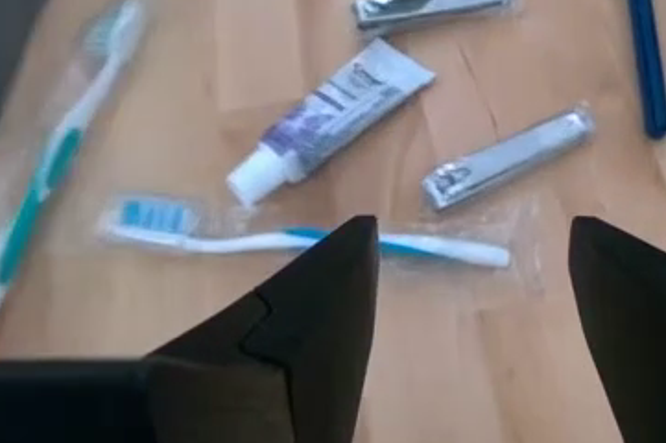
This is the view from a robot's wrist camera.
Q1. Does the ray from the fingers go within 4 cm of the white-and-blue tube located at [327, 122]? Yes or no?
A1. no

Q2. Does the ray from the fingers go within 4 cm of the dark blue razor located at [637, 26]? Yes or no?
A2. no

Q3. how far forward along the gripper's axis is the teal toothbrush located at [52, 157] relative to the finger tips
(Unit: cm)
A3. 14.4 cm

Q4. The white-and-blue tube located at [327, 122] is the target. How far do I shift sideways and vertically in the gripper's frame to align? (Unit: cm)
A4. 5.1 cm left / 2.2 cm down

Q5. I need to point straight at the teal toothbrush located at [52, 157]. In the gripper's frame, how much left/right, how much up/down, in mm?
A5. 173 mm left / 38 mm down

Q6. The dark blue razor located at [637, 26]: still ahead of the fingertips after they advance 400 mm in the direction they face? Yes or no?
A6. no

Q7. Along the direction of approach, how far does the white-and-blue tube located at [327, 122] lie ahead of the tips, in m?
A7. 0.143 m

